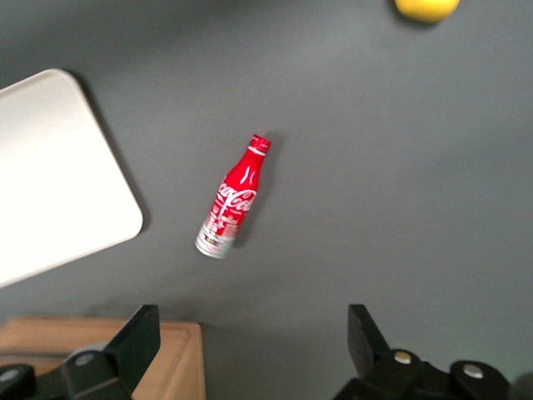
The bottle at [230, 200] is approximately 0.052 m in width.
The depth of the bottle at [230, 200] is 0.442 m.
